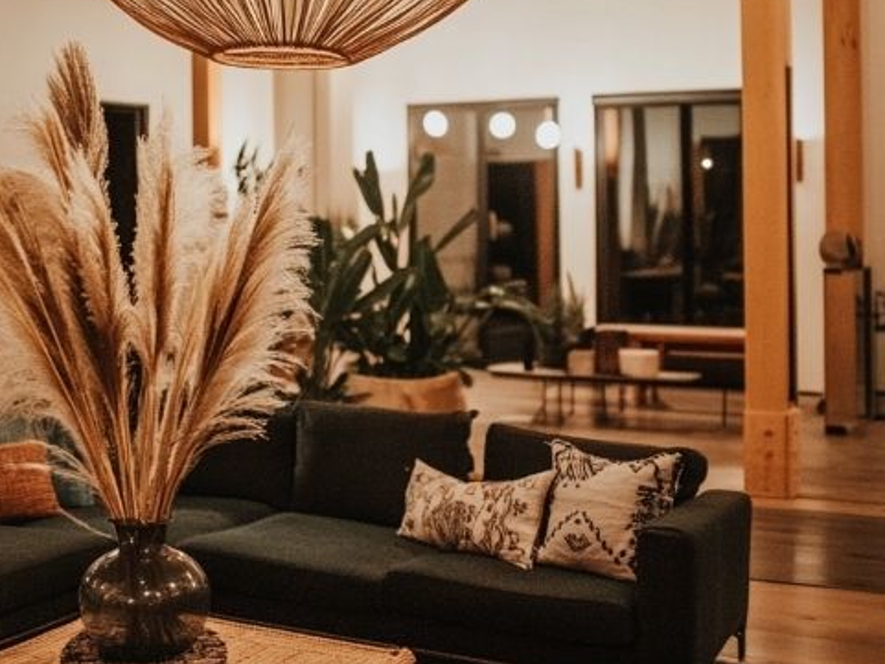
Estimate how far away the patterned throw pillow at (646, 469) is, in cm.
414.6
